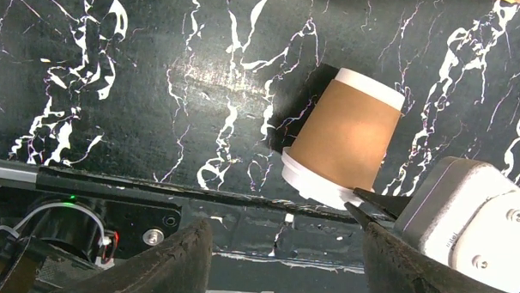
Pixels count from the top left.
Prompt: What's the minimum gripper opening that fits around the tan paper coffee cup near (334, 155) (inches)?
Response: To grasp the tan paper coffee cup near (334, 155), the gripper must open about 2.8 inches.

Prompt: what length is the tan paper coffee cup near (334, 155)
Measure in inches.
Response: The true length of the tan paper coffee cup near (334, 155), not its pixel size, is 4.2 inches.

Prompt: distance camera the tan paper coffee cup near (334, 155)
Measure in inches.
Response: The estimated depth of the tan paper coffee cup near (334, 155) from the camera is 11.8 inches.

